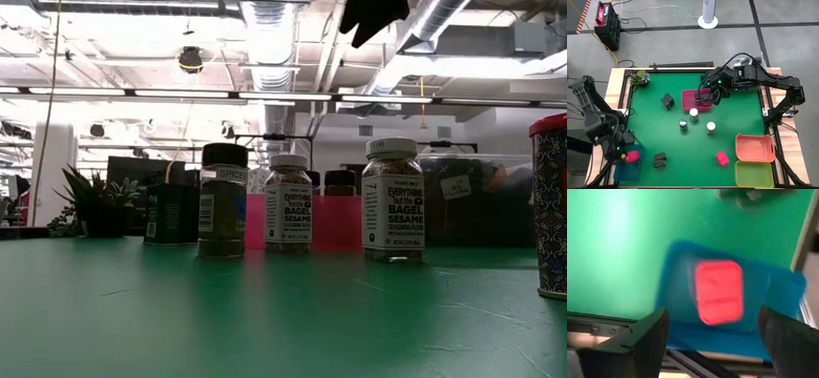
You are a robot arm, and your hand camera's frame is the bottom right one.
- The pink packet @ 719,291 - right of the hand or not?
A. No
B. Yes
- B
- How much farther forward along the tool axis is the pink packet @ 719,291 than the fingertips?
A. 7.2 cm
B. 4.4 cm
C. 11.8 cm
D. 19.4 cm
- A
